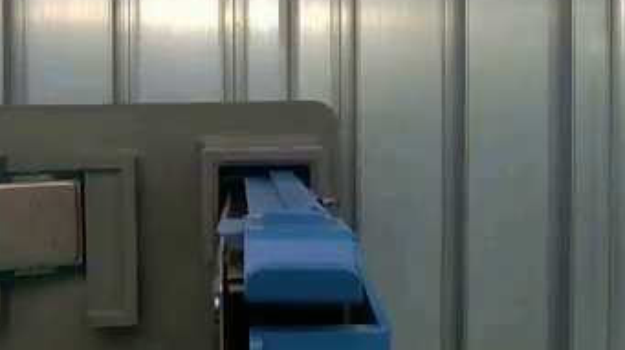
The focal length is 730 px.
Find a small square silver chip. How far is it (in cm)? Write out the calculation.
Position in the image: (32, 224)
Edge pixels: (29, 178), (33, 274)
Apparent size = sqrt((33 - 29)^2 + (274 - 178)^2) = 96 px
Physical size: about 3.3 cm
Depth = focal length * physical size / apparent size = 730 * 3.3 / 96 = 25.1 cm
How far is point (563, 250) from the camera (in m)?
0.270
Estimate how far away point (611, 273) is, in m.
0.269
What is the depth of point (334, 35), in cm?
26.7
